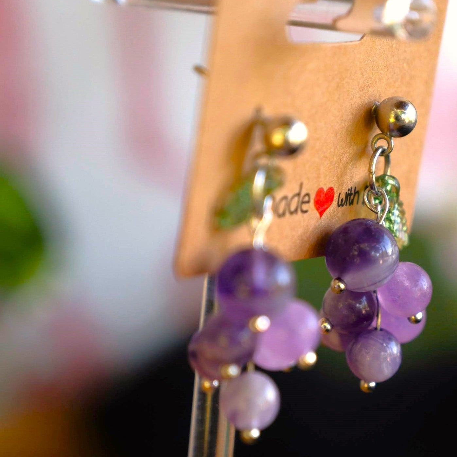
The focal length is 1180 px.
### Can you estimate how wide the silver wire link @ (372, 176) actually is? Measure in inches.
0.1 in

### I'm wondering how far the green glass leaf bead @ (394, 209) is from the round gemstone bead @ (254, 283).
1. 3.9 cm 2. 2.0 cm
1

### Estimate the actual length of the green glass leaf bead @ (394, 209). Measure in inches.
0.4 in

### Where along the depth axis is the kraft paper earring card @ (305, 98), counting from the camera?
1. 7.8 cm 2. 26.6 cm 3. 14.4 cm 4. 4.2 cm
3

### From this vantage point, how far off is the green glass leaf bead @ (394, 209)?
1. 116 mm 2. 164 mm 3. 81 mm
2

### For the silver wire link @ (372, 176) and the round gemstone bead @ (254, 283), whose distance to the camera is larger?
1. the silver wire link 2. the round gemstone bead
1

